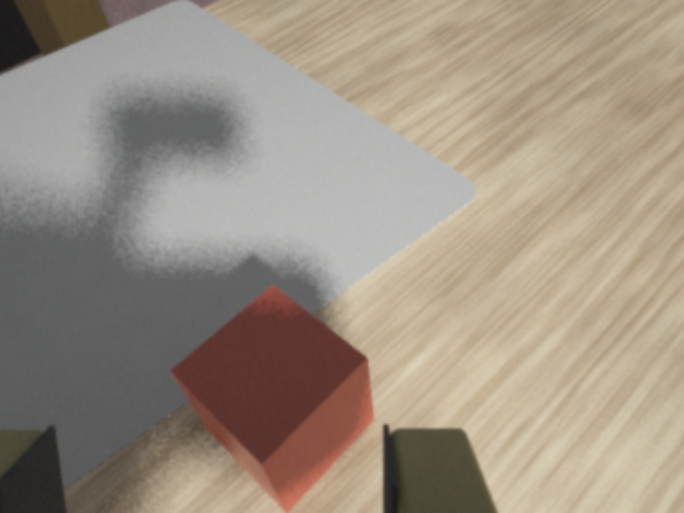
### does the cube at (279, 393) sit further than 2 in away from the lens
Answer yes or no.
yes

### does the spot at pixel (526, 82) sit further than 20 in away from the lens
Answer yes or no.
no

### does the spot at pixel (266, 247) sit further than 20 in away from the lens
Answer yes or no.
no

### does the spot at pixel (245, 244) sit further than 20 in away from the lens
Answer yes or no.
no

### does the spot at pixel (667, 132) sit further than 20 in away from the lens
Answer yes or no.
no

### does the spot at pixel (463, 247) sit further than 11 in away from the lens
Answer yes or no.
no

